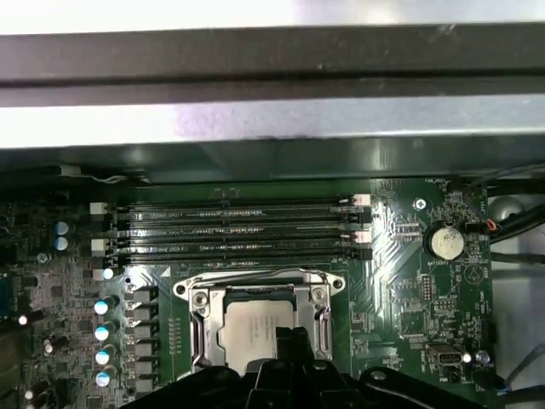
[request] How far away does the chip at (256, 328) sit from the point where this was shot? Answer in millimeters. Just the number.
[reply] 194
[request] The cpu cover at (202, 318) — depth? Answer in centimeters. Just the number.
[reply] 19.8
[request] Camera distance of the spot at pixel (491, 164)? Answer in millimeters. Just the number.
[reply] 170
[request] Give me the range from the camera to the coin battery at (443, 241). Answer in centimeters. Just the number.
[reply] 19.9
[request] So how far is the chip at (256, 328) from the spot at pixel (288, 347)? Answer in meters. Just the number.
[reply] 0.061
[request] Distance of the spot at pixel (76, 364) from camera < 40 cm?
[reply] Yes.
